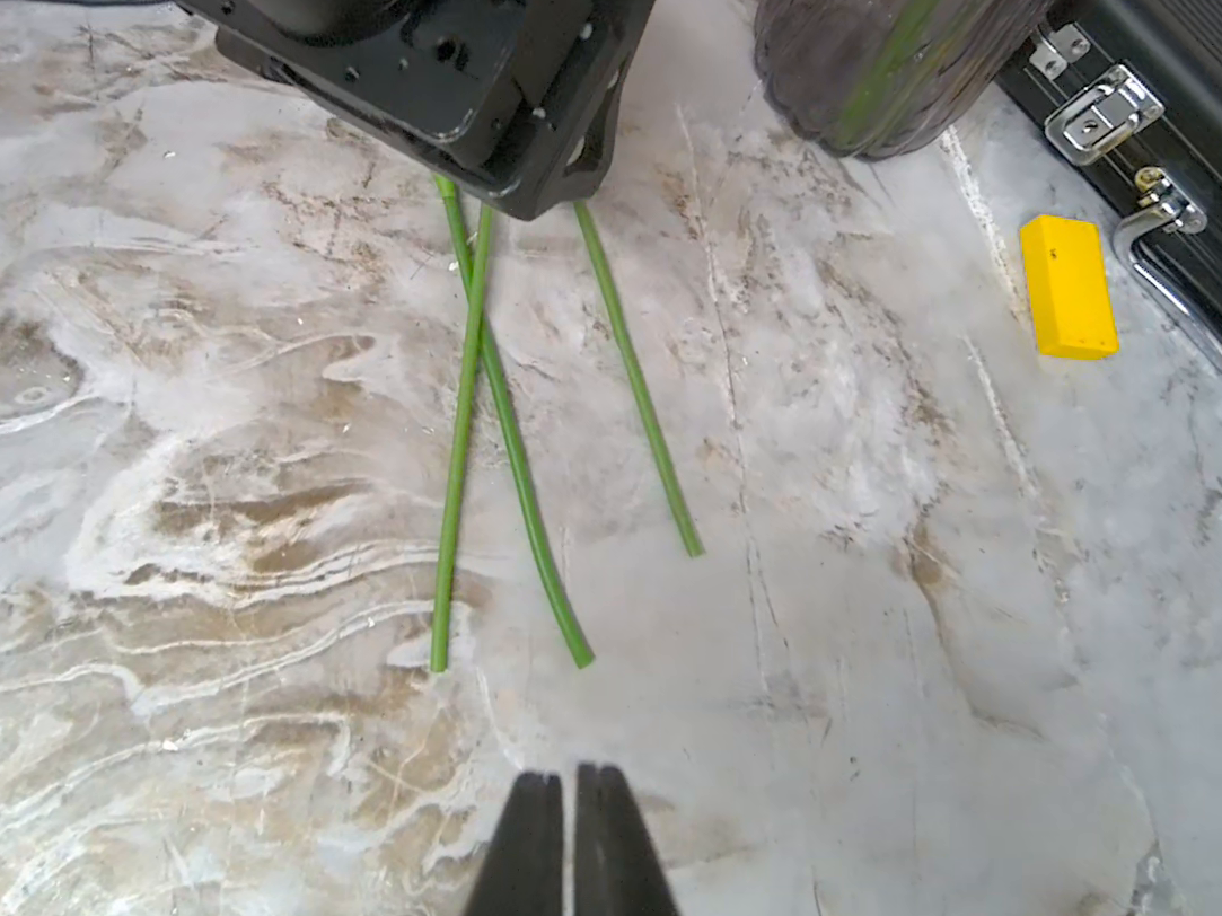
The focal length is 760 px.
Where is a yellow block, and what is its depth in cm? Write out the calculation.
Location: (1066, 283)
Edge pixels: (1057, 216), (1080, 359)
Size in the image = √((1080 − 1057)² + (359 − 216)²) = 145 px
Actual size ≈ 6.2 cm
Distance from the camera = focal length × actual size ÷ size in the image = 760 × 6.2 ÷ 145 = 32.5 cm
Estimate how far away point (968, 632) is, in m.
0.298
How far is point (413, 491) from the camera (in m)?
0.266
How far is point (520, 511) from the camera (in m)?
0.272
